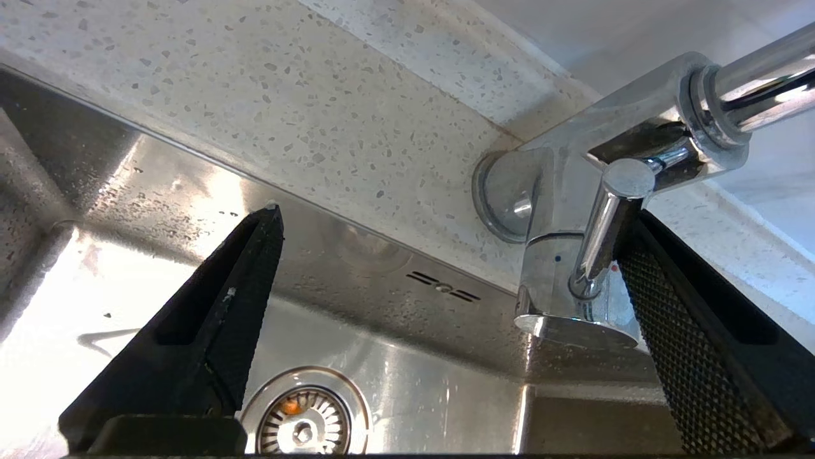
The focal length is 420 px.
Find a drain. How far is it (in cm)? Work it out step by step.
Pixel: (304, 428)
Edges: (263, 420), (347, 420)
Apparent size = 347 − 263 = 84 px
Physical size ≈ 7.6 cm
Depth = focal length × physical size / apparent size = 420 × 7.6 / 84 = 38.0 cm
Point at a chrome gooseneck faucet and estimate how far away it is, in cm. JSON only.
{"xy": [660, 136], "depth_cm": 14.1}
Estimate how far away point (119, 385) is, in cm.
6.5
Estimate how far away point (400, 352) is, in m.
0.42
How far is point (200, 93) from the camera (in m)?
0.17
